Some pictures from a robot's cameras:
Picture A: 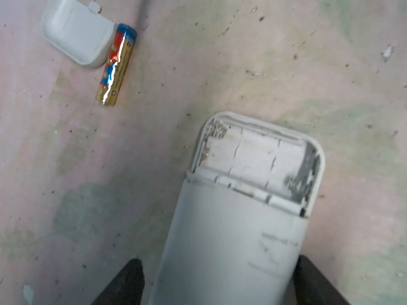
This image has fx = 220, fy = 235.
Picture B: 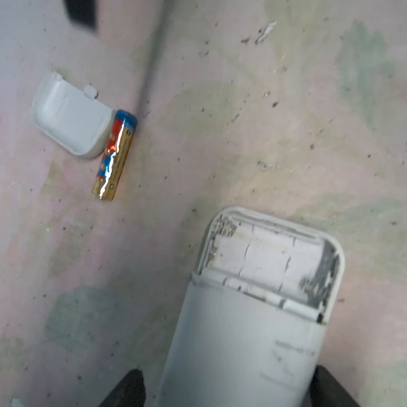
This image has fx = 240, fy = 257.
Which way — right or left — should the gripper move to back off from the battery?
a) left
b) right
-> b)
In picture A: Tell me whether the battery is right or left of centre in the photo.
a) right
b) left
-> b)
